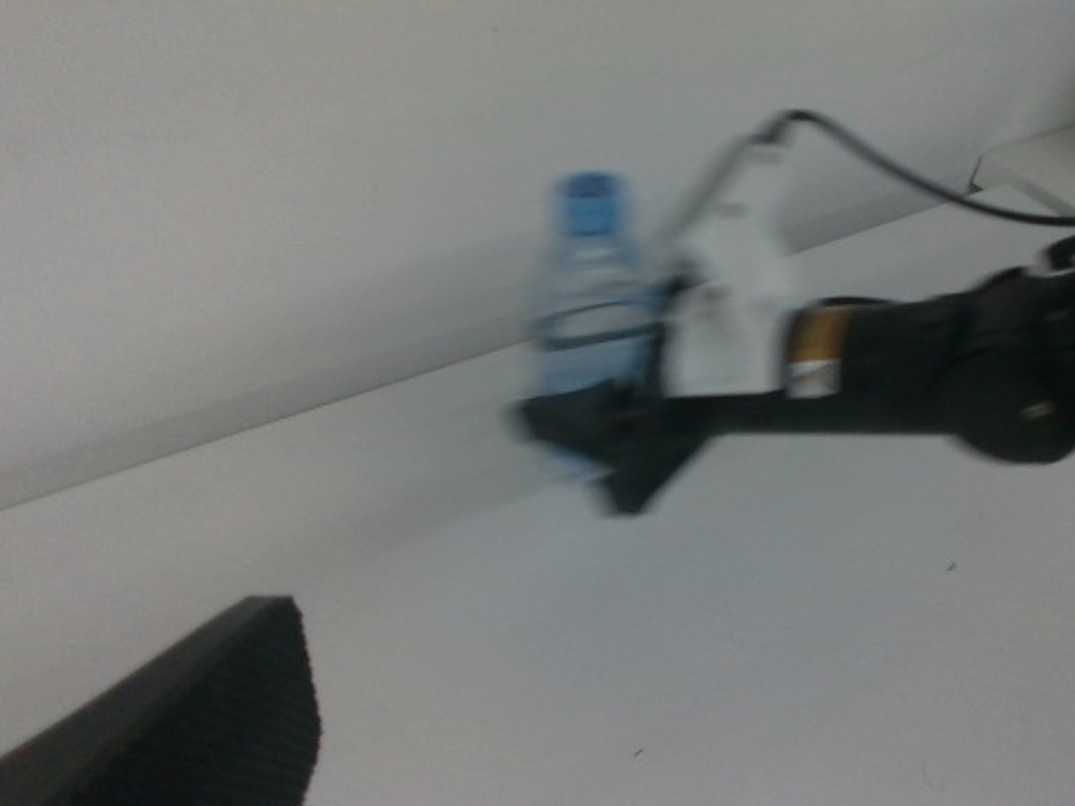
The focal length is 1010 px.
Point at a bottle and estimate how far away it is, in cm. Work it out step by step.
Pixel: (599, 312)
Edges: (583, 173), (600, 380)
Size in the image = √((600 - 583)² + (380 - 173)²) = 208 px
Physical size ≈ 9.8 cm
Distance = focal length × physical size / size in the image = 1010 × 9.8 / 208 = 47.6 cm
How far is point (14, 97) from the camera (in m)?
0.489
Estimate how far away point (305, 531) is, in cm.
58.8
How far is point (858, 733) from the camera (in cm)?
52.8
